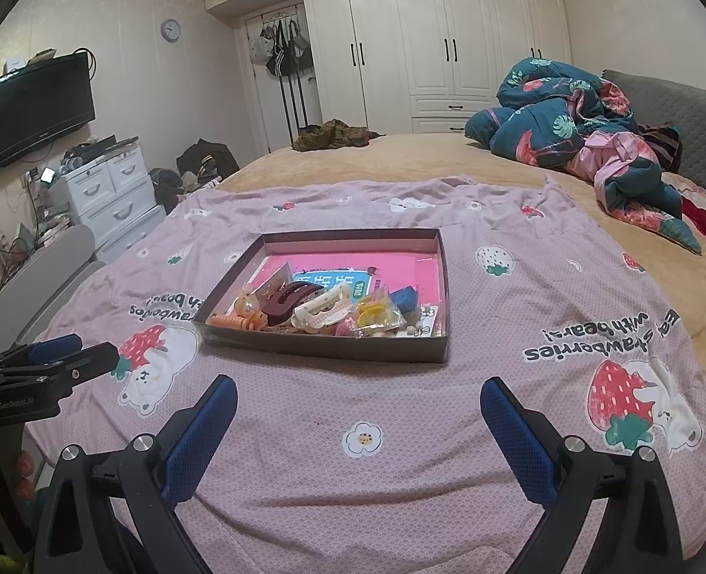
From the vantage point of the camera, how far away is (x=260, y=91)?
9.278 feet

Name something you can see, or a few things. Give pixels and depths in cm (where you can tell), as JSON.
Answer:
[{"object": "orange coil hair tie", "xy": [229, 321]}, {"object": "clear bag", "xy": [376, 316]}, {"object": "shallow brown box", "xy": [332, 349], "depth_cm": 30.8}]

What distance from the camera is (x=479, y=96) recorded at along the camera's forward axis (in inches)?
82.16

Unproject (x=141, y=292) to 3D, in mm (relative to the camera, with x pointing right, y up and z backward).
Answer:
(-402, -7, -471)

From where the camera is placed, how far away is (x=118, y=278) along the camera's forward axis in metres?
0.513

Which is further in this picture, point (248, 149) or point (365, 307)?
point (248, 149)

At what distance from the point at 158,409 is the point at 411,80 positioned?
2.774 meters

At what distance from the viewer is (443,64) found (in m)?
1.986

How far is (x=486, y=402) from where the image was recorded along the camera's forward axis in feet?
0.337

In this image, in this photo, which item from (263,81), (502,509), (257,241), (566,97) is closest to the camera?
(502,509)

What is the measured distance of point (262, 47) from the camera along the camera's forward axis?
95.76 inches

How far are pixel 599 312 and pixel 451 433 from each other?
0.260 meters

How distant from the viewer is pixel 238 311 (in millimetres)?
387

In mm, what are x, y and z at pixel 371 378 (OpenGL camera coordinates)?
(18, -91, -290)

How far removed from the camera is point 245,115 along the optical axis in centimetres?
290.6

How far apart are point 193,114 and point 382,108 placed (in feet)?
5.557

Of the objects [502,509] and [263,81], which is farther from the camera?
[263,81]

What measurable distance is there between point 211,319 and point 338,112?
2.605 meters
